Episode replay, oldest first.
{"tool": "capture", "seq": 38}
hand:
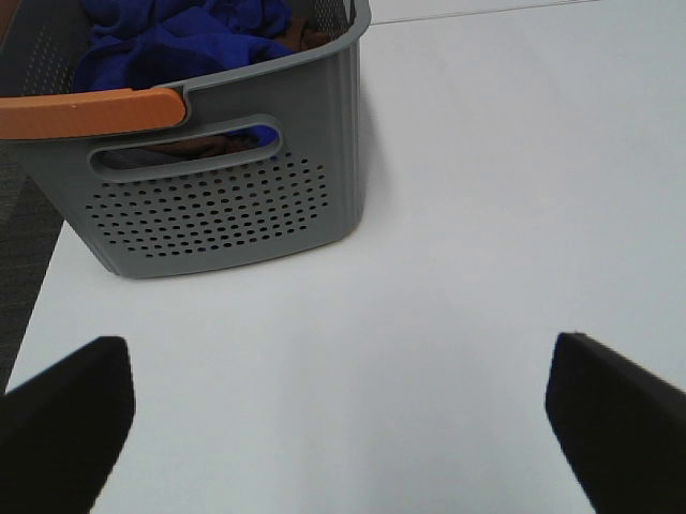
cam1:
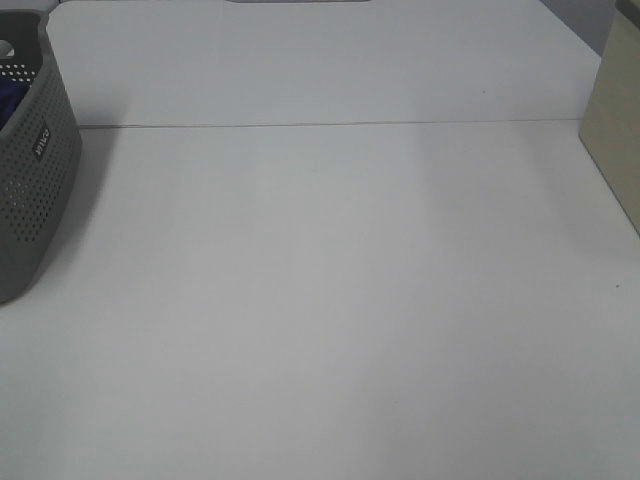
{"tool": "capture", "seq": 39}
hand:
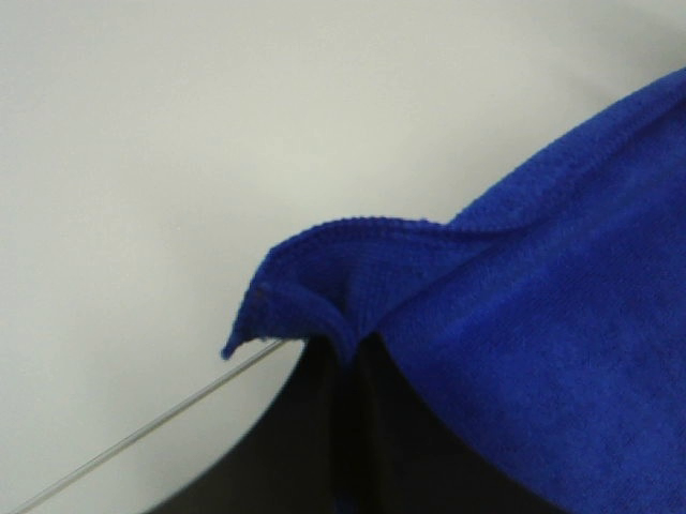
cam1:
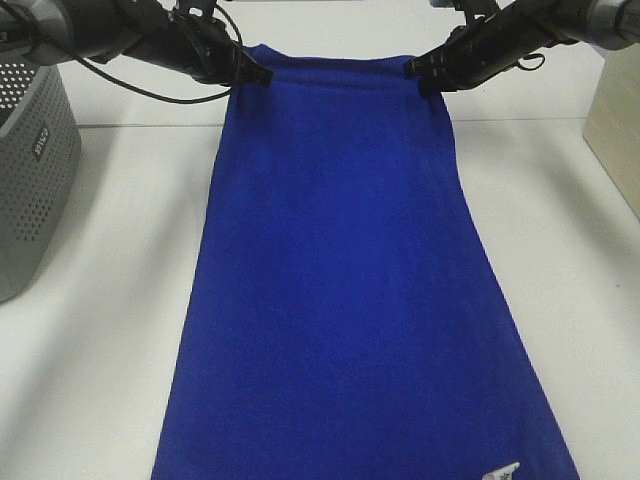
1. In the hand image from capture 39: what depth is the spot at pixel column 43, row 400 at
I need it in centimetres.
25.3 centimetres
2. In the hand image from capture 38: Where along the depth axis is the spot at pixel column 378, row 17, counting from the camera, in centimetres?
70.5 centimetres
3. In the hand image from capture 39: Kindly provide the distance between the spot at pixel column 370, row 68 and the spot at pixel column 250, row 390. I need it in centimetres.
24.6 centimetres
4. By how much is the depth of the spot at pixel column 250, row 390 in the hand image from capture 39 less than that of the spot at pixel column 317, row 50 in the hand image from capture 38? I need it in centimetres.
5.7 centimetres
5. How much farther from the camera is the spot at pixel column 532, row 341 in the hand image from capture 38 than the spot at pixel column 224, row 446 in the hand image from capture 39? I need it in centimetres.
15.2 centimetres
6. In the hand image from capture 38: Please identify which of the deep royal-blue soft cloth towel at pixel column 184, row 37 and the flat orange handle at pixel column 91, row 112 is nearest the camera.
the flat orange handle
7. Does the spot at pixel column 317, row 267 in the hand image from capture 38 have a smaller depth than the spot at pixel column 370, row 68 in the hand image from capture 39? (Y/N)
N
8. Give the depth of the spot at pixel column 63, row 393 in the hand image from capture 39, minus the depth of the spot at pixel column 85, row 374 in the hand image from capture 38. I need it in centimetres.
15.6 centimetres
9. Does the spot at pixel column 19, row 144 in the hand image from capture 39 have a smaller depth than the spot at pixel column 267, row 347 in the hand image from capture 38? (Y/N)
Y
